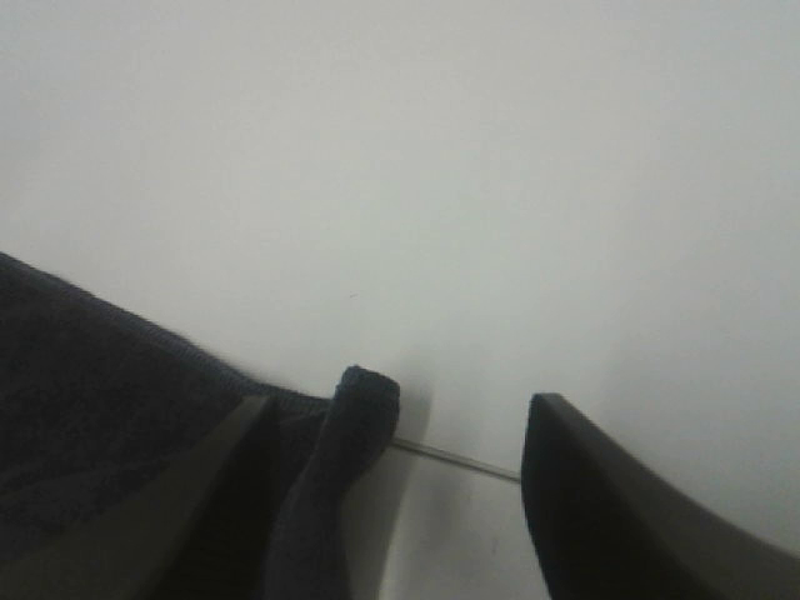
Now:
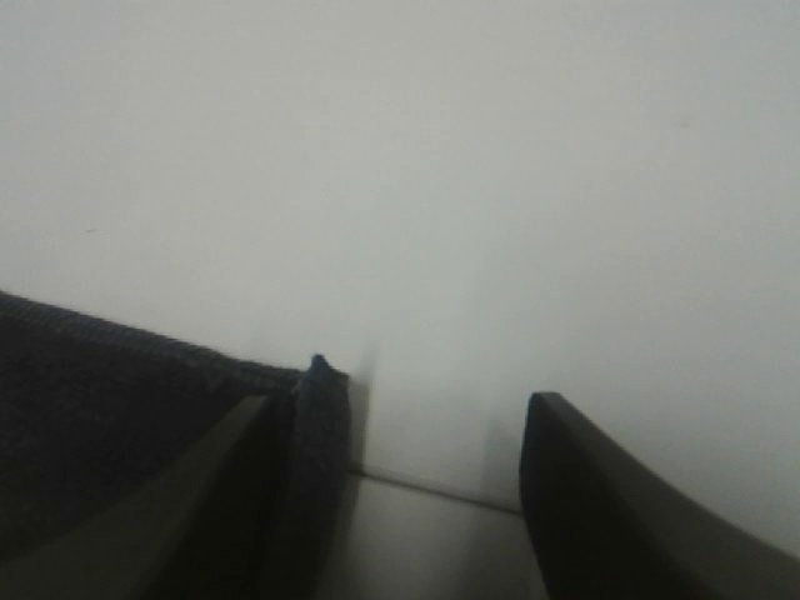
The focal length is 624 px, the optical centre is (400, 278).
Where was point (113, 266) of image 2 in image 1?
[388, 331]
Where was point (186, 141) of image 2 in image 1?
[425, 220]
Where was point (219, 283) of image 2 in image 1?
[471, 346]
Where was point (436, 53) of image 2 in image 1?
[628, 126]
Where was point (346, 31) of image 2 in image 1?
[544, 108]
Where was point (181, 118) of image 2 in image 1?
[417, 198]
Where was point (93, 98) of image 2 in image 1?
[344, 181]
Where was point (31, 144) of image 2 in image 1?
[306, 224]
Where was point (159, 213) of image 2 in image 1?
[414, 284]
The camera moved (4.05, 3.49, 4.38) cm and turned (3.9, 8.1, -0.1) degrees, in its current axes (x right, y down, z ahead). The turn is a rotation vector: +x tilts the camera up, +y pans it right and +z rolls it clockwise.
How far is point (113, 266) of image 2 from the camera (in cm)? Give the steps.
Match in image 1: (388, 331)
Lens distortion: small
Without the rotation = (388, 331) rotated by (-3.9, -8.1, 0.1) degrees = (298, 375)
Parallax in x = 298 - 113 = 185 px
Pixels from centre = 298 - 400 = -102 px
Depth = (focal length * move right - pixels from centre * move ahead) / parallax = (624 * 4.05 - (-102) * 4.38) / 185 = (2527.2 - (-446.76)) / 185 = 2973.96 / 185 = 16.1 cm
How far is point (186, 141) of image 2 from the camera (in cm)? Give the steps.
Match in image 1: (425, 220)
Lens distortion: small
Without the rotation = (425, 220) rotated by (-3.9, -8.1, 0.1) degrees = (337, 263)
Parallax in x = 337 - 186 = 151 px
Pixels from centre = 337 - 400 = -63 px
Depth = (focal length * move right - pixels from centre * move ahead) / parallax = (624 * 4.05 - (-63) * 4.38) / 151 = (2527.2 - (-275.94)) / 151 = 2803.14 / 151 = 18.6 cm
